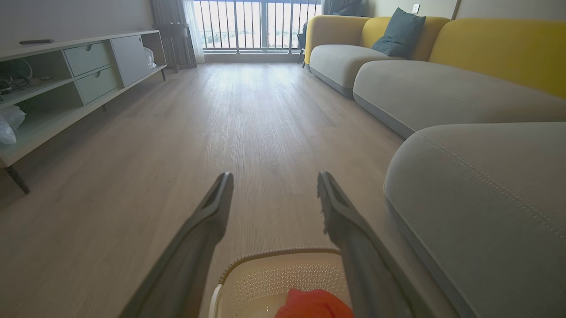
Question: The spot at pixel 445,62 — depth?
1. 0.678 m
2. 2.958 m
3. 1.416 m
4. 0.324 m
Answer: 3.

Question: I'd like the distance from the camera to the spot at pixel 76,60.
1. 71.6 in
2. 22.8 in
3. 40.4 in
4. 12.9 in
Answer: 3.

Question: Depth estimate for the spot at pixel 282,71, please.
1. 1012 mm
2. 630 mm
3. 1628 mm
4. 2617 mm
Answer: 4.

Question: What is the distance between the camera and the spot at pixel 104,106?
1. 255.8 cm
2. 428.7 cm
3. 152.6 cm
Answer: 3.

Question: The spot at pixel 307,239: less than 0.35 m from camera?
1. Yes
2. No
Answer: 2.

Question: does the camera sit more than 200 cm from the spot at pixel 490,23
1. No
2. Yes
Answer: 1.

